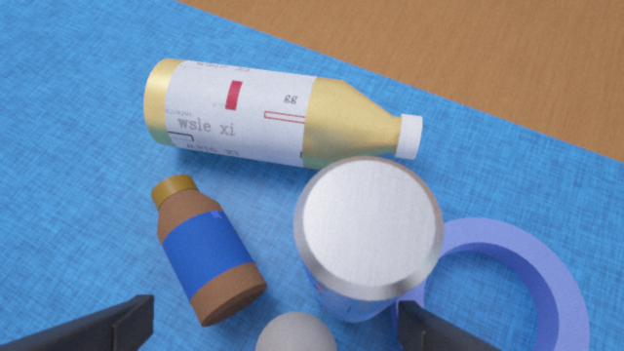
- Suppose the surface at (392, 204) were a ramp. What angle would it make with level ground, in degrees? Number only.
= 0
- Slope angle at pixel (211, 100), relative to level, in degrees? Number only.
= 23
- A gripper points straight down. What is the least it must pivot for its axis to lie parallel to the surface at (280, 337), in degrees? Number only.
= 61
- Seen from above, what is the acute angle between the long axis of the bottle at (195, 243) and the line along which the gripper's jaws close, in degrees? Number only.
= 55
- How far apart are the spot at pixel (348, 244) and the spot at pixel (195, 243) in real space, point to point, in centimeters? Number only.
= 12.6
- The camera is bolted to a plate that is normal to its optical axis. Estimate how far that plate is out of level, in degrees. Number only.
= 25
